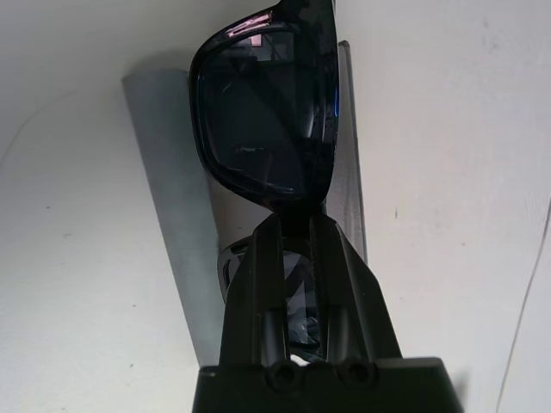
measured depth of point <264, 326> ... 83 mm.
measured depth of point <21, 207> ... 133 mm.
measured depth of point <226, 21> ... 154 mm.
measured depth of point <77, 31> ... 129 mm.
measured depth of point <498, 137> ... 282 mm.
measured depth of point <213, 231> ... 172 mm.
